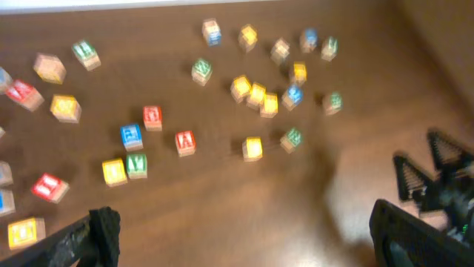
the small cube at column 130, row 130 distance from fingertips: 14.9 in
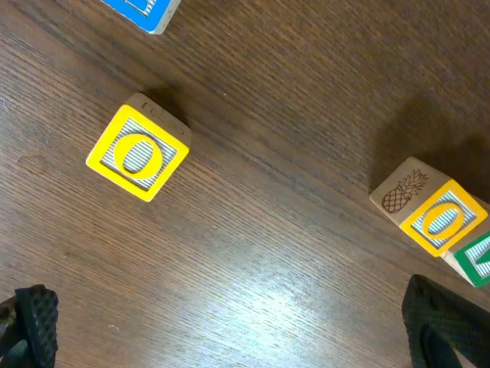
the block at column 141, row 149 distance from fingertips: 2.6 in
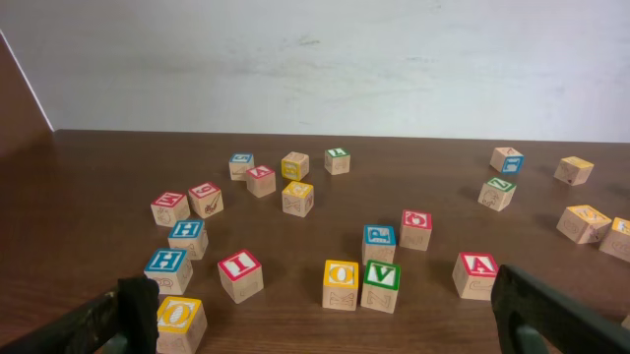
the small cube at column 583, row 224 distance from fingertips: 15.5 in
